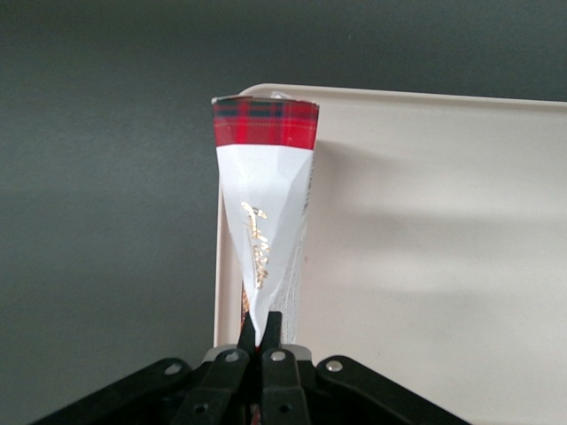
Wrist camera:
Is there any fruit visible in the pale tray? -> No, there is no fruit visible in the tray.
closer one? the red cookie box at <264, 199> / the surface at <157, 164> -> the red cookie box at <264, 199>
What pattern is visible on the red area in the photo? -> A plaid (tartan) pattern
Give the 3D distance separating the surface at <461, 364> and the red cookie box at <264, 199>. -> 247 mm
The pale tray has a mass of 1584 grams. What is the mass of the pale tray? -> The pale tray has a mass of 1584 grams.
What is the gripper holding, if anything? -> A white package with gold markings
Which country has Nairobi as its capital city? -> Nairobi is the capital city of Kenya.
